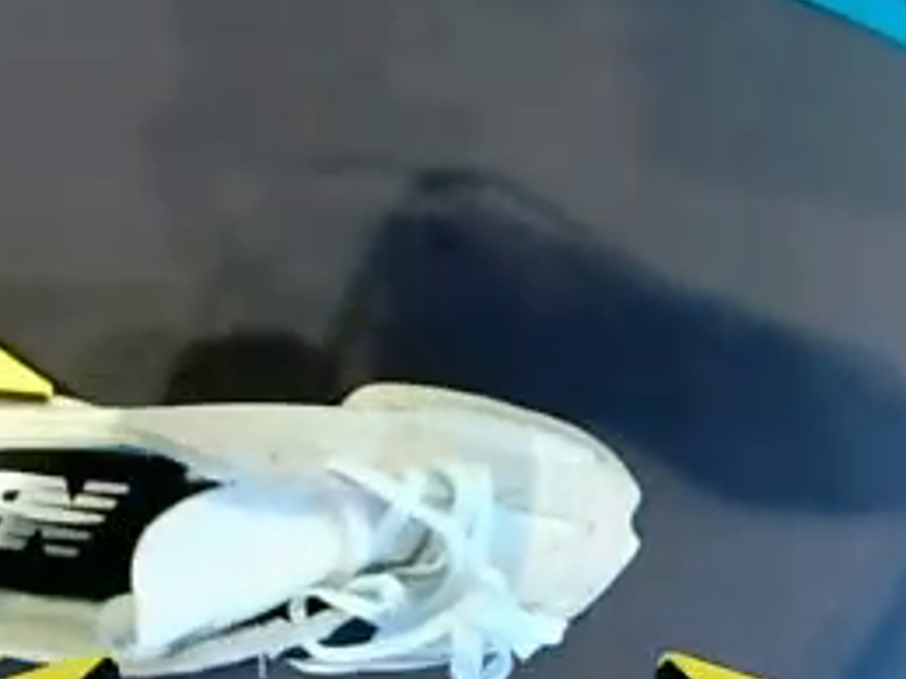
To line the white tongue up horizontally with the black insole in the image, which way should it not slide, right or left?
Answer:
right
If a vertical line swept across the image from right to left, which would it hit last: the black insole or the white tongue?
Answer:
the black insole
